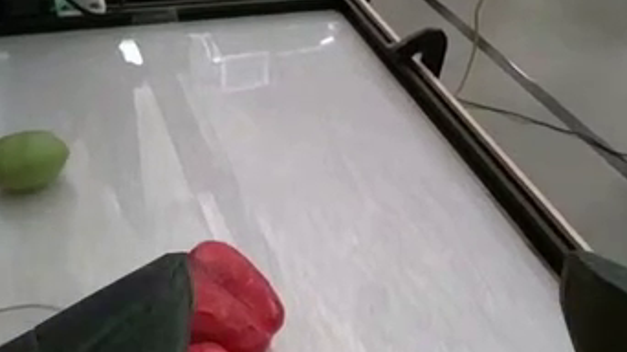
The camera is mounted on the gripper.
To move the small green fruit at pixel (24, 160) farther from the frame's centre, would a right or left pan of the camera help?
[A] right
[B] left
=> A
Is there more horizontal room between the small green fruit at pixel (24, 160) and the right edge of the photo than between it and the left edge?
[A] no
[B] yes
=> B
